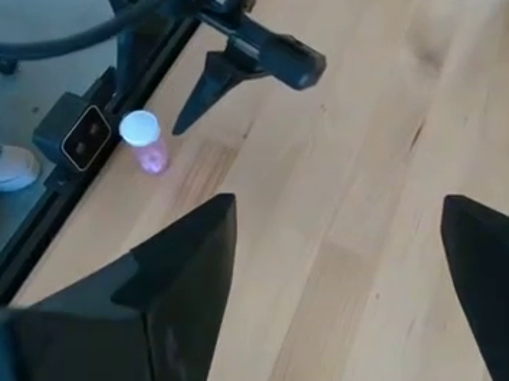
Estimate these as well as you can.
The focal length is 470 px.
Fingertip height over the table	26 centimeters
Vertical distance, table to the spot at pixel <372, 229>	0 centimeters
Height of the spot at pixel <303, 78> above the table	14 centimeters
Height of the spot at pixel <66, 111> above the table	6 centimeters
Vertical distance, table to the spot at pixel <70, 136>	5 centimeters
